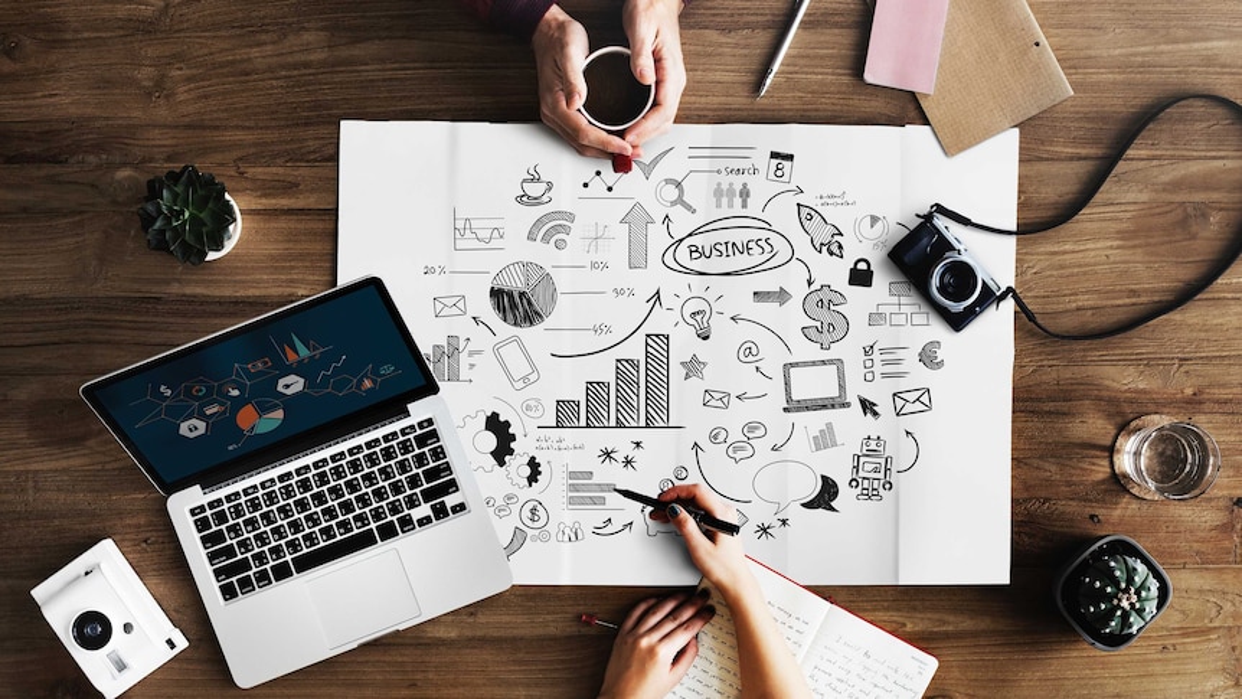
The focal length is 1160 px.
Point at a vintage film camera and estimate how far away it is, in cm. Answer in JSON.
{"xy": [944, 273], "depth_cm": 123.7}
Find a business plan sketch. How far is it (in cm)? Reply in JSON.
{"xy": [700, 340], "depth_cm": 124.9}
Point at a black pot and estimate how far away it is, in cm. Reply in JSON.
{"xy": [1081, 567], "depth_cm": 121.4}
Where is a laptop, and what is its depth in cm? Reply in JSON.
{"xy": [310, 480], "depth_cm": 122.5}
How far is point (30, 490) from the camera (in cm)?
125.7
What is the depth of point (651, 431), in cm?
124.7
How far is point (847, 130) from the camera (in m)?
1.248
